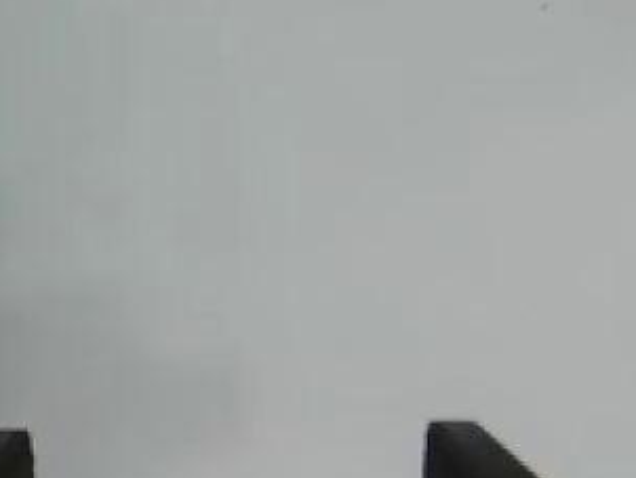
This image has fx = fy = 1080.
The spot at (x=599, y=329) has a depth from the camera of 0.40 m.
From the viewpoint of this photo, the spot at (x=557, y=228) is 0.43 m away.
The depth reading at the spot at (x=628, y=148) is 0.45 m.
